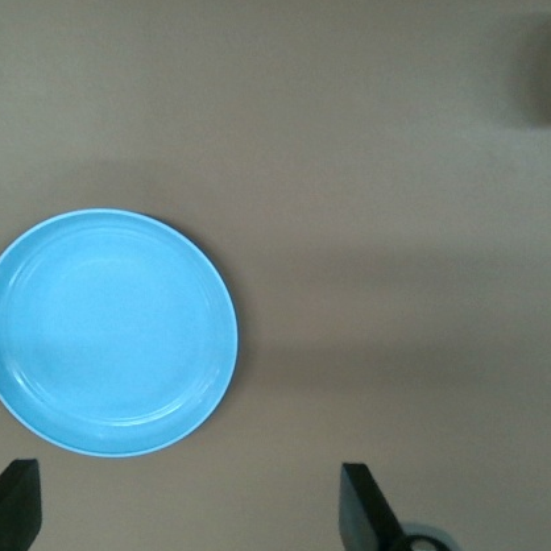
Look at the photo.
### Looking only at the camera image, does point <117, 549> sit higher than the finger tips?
no

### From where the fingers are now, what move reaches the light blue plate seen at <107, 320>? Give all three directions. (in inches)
3.3 to the left / 0.2 up / 9.8 forward

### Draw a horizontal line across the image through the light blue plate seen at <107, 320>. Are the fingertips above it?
no

